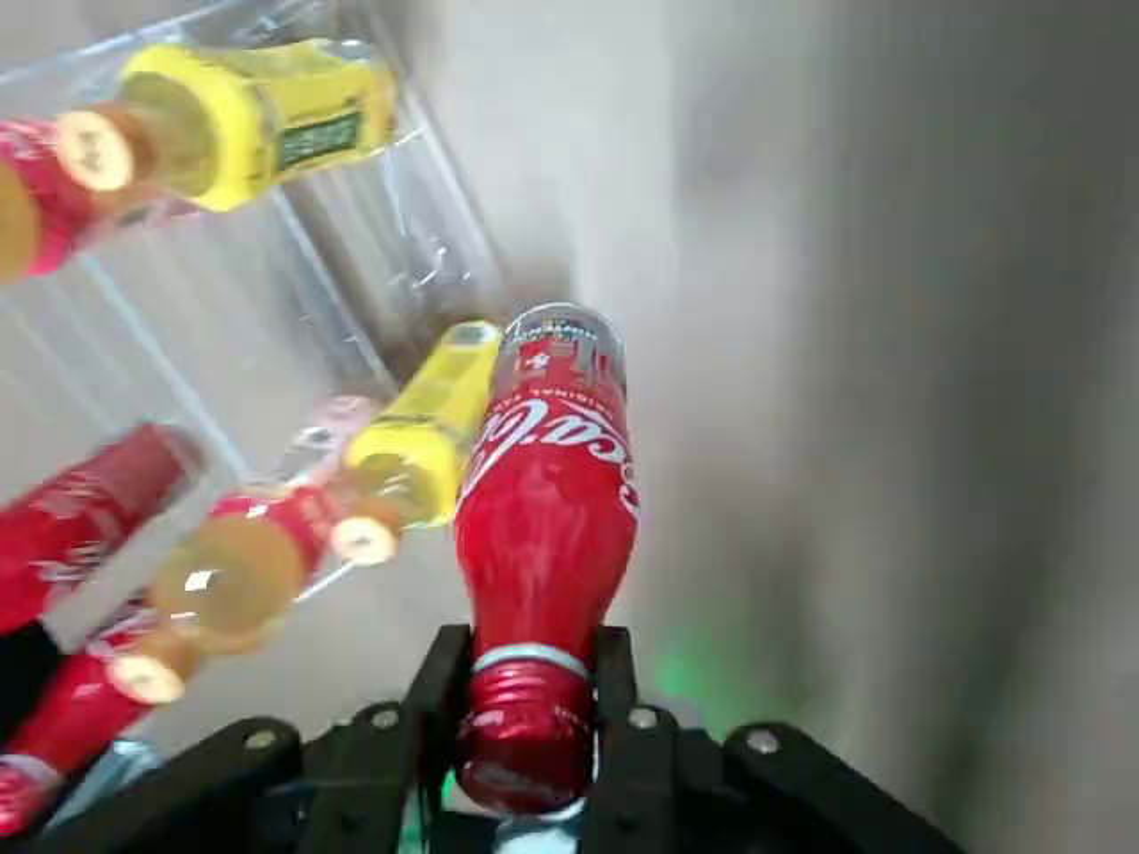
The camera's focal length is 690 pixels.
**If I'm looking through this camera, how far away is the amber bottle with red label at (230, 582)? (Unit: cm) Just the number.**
33.0

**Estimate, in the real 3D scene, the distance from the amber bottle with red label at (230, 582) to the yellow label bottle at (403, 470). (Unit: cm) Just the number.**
9.7

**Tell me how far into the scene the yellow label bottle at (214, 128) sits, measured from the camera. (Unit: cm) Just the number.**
28.8

